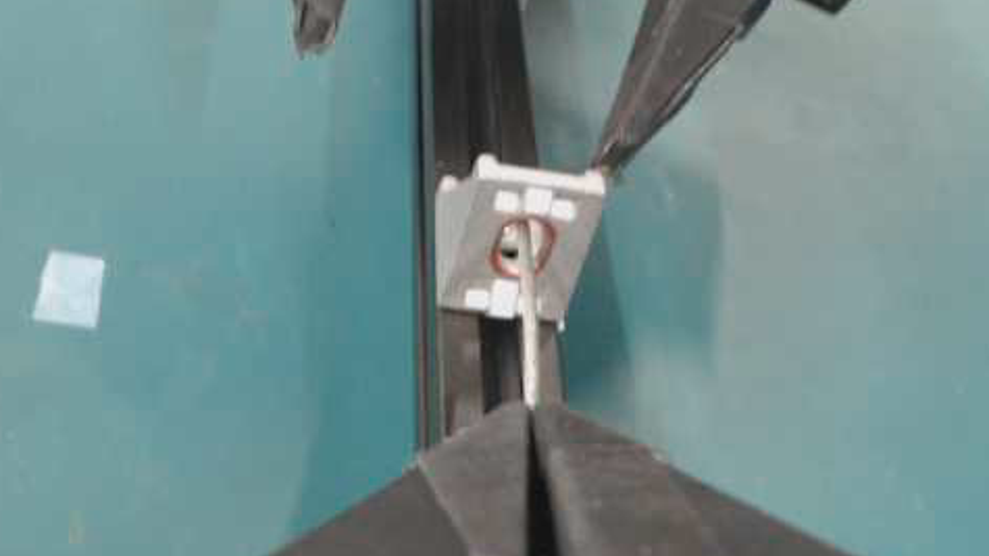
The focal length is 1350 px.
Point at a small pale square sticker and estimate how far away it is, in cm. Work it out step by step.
Position in the image: (69, 290)
Edge pixels: (39, 284), (101, 295)
Size in pixels = √((101 - 39)² + (295 - 284)²) = 63 px
Physical size ≈ 1.1 cm
Distance from the camera = focal length × physical size / size in pixels = 1350 × 1.1 / 63 = 23.6 cm
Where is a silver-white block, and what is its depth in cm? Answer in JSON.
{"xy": [523, 248], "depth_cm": 19.8}
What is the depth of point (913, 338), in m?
0.29
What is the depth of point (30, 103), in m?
0.28
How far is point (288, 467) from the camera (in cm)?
22.9
